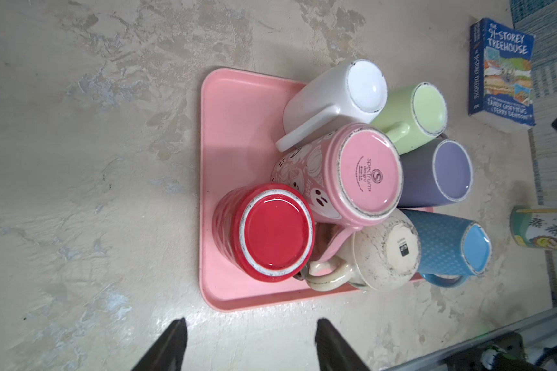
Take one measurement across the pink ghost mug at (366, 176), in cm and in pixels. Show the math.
True size ≈ 9.1 cm
Edges: (309, 205), (399, 160)
Size in pixels = √((399 - 309)² + (205 - 160)²) = 101 px
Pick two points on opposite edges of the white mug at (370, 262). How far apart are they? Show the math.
True size ≈ 11.6 cm
Edges: (323, 291), (417, 236)
Size in pixels = √((417 - 323)² + (291 - 236)²) = 109 px
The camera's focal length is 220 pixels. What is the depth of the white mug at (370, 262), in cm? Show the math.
Distance from the camera = focal length × true size / size in pixels = 220 × 11.6 / 109 = 23.4 cm
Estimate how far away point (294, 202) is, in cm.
19.4
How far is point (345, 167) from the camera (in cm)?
18.1
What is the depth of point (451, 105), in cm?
42.0
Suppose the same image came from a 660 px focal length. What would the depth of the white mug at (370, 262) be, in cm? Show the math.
Distance from the camera = focal length × true size / size in pixels = 660 × 11.6 / 109 = 70.2 cm
